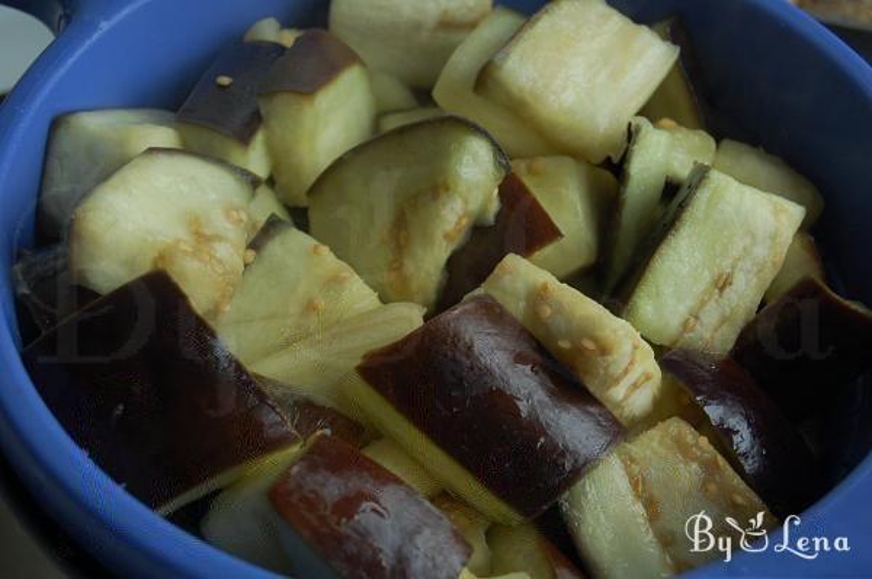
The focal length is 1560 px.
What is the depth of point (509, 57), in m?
0.351
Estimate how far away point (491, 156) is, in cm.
33.0
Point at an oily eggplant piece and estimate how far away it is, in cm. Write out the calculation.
Location: (156, 394)
Endpoints: (60, 325), (249, 464)
Size in the image = √((249 - 60)² + (464 - 325)²) = 235 px
Physical size ≈ 4.5 cm
Depth = focal length × physical size / size in the image = 1560 × 4.5 / 235 = 29.9 cm
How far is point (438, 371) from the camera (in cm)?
29.5
